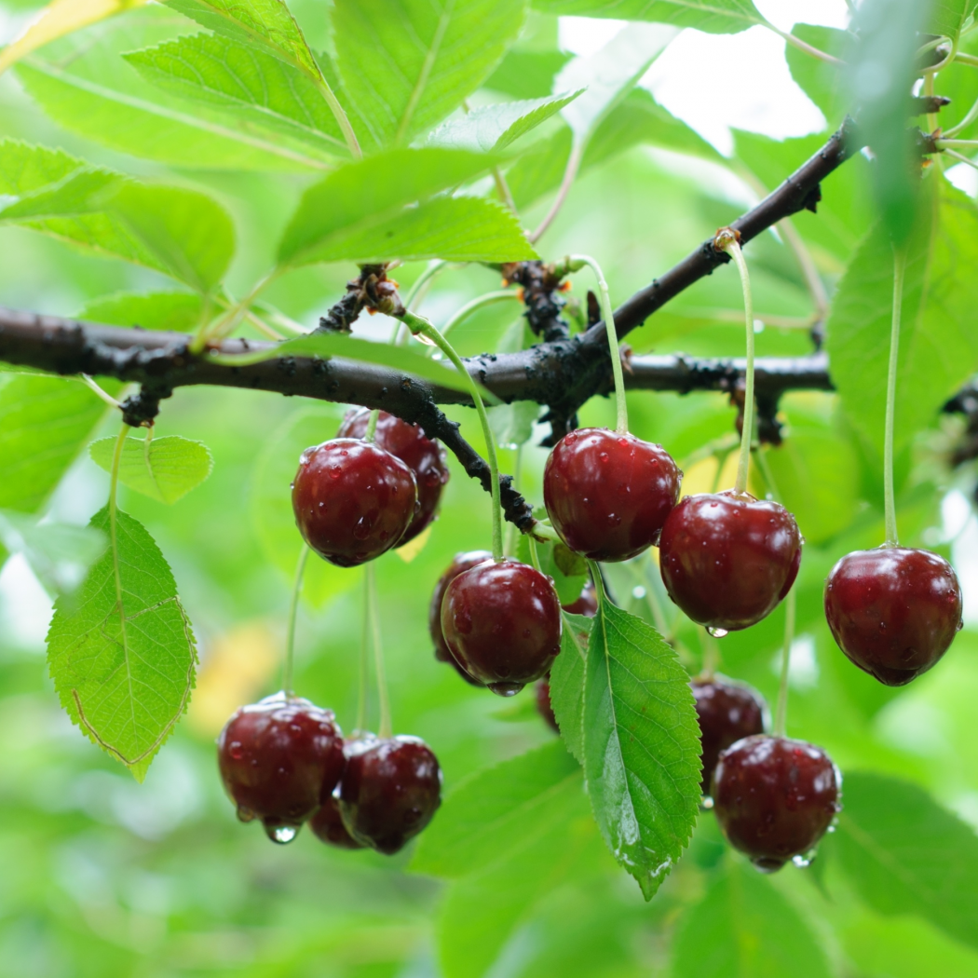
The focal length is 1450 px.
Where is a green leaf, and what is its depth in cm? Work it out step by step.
Position in the image: (640, 747)
Endpoints: (596, 572), (653, 894)
Span in the image = sqrt((653 - 596)^2 + (894 - 572)^2) = 327 px
Actual span ≈ 4.6 cm
Depth = focal length * actual span / span in the image = 1450 * 4.6 / 327 = 20.4 cm
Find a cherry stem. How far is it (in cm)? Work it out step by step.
Position in the image: (890, 398)
Endpoints: (888, 545), (897, 248)
Span in the image = sqrt((897 - 888)^2 + (545 - 248)^2) = 297 px
Actual span ≈ 4.5 cm
Depth = focal length * actual span / span in the image = 1450 * 4.5 / 297 = 22.0 cm
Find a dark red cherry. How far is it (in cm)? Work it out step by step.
Position in the image: (278, 761)
Endpoints: (267, 835), (285, 695)
Span in the image = sqrt((285 - 267)^2 + (835 - 695)^2) = 141 px
Actual span ≈ 2.3 cm
Depth = focal length * actual span / span in the image = 1450 * 2.3 / 141 = 23.7 cm
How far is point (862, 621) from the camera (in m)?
0.212
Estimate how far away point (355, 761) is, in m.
0.245
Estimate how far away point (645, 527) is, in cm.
20.6
